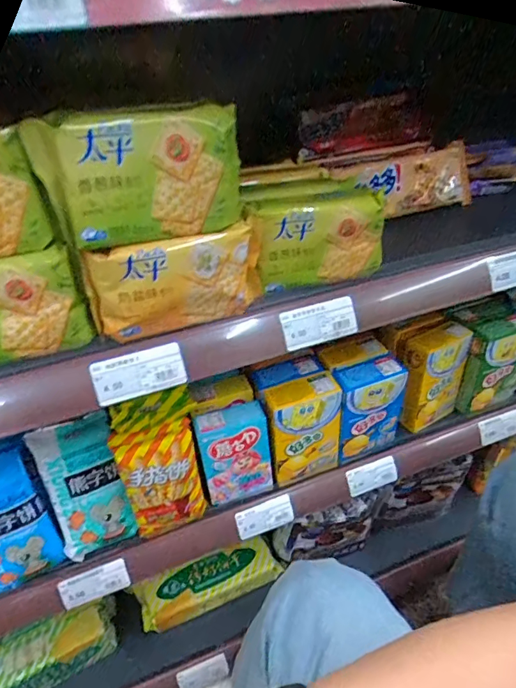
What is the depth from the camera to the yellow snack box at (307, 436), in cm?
60.4
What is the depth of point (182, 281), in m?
0.384
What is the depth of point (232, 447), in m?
0.568
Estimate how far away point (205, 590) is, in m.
0.763
